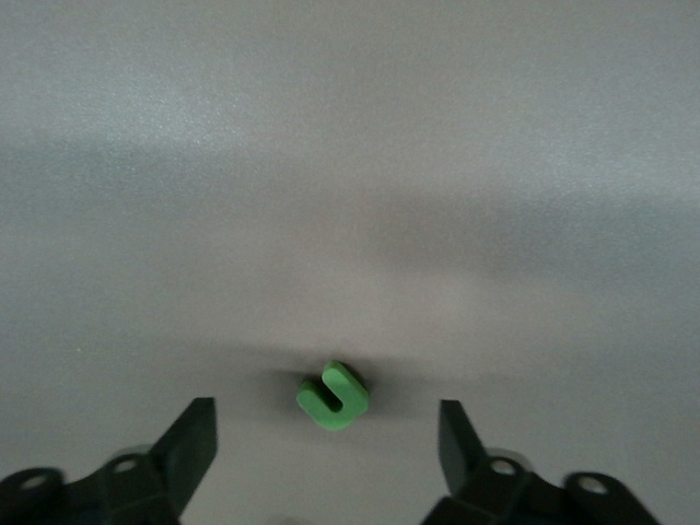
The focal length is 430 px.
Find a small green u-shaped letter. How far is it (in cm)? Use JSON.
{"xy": [331, 412], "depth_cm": 17.4}
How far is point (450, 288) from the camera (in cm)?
16.8
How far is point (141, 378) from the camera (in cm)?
18.2
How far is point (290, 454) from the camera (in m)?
0.187
